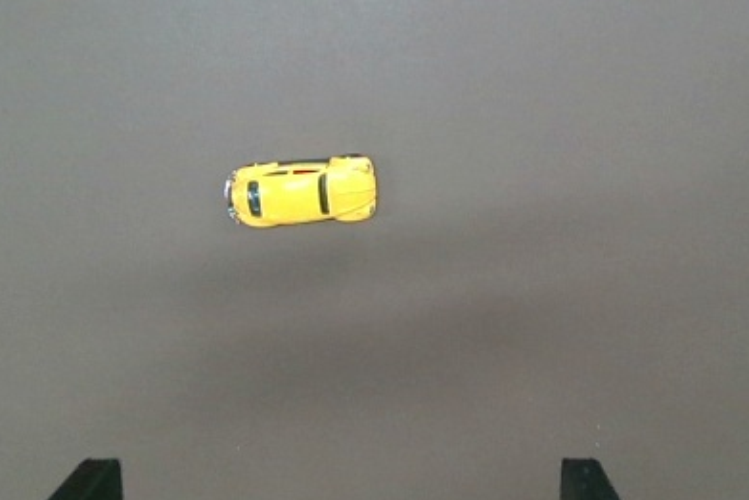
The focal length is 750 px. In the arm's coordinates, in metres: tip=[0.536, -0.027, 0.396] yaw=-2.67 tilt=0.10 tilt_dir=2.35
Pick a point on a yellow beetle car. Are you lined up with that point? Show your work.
Yellow beetle car: at (284, 192)
Where the gripper would land: (361, 182)
Gap right in the picture ≈ -0.055 m
Gap up in the picture ≈ -0.004 m
Picture right, in the arm's axes = (cos(yaw), sin(yaw)) = (cos(-2.67), sin(-2.67)) = (-0.891, -0.454)
Picture up, in the arm's axes = (-sin(yaw), cos(yaw)) = (0.454, -0.891)
Move = gap right × picture right + gap up × picture up = -0.055 × (-0.891, -0.454) + (-0.004) × (0.454, -0.891) = (0.047, 0.029) m
New position = tip + move = (0.536, -0.027) + (0.047, 0.029) = (0.583, 0.002) m
Length of the move = √(0.047² + 0.029²) = 0.055 m
Lined up (within 0.02 m)? 0.055 ≥ 0.02, so no
